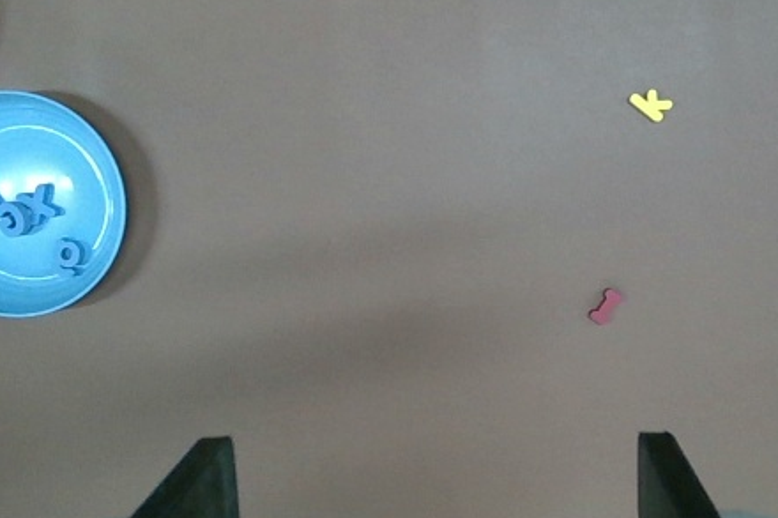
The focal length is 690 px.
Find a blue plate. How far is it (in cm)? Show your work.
Location: (16, 182)
Opposite edges: (19, 92), (19, 315)
Size in pixels = 315 − 92 = 223 px
Physical size ≈ 19.6 cm
Depth = focal length × physical size / size in pixels = 690 × 19.6 / 223 = 60.6 cm
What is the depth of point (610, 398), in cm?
62.4
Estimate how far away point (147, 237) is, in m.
0.615
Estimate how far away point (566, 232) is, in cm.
61.2
